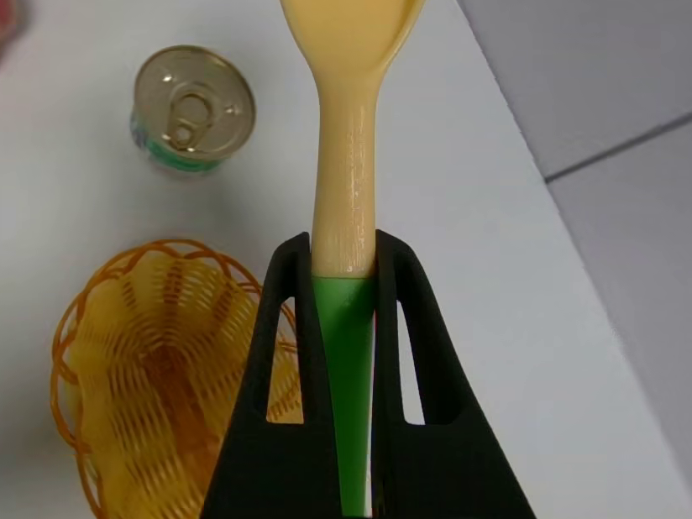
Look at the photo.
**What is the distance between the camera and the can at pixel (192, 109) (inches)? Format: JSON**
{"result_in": 11.5}

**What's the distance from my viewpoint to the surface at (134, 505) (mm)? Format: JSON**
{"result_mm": 231}

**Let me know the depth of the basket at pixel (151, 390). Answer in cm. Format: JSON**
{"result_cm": 26.0}

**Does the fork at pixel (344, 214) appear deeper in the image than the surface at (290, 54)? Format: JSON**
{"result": false}

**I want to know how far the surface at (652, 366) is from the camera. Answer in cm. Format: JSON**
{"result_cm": 44.9}

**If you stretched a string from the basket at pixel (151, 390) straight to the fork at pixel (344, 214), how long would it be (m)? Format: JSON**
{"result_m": 0.189}

